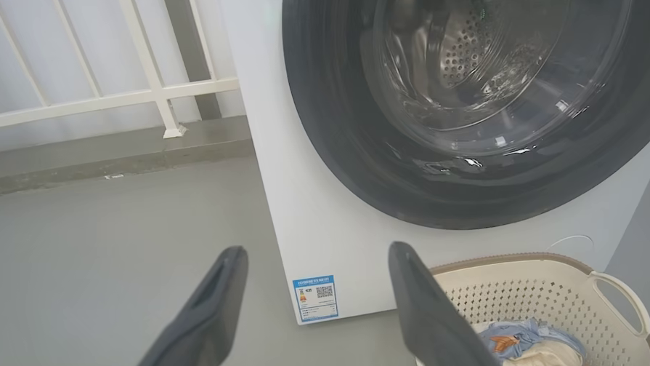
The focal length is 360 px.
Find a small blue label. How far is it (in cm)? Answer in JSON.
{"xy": [314, 290], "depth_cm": 56.6}
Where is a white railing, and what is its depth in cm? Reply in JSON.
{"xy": [158, 94], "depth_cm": 110.2}
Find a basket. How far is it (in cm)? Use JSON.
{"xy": [520, 287], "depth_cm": 56.9}
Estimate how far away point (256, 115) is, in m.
0.41
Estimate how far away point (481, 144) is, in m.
0.49
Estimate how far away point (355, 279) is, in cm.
56.2
